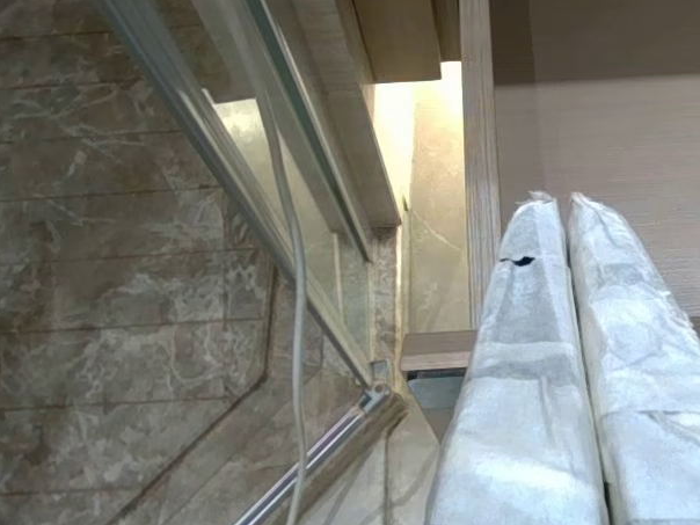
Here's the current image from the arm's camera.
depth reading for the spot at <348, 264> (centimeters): 69
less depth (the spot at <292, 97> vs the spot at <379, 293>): spot at <292, 97>
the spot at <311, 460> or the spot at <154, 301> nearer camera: spot at <311, 460>
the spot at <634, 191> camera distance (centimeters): 49
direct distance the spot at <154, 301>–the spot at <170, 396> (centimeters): 10
